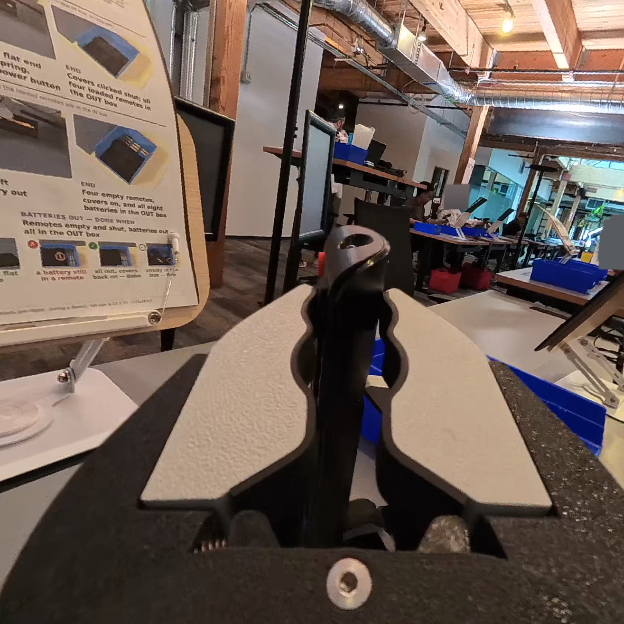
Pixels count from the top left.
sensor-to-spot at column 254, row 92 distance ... 506.4 centimetres
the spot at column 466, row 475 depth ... 6.4 centimetres
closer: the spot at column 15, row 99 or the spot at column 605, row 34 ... The spot at column 15, row 99
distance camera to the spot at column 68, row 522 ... 6.3 centimetres
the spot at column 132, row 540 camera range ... 6.0 centimetres
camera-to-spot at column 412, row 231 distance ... 443.4 centimetres
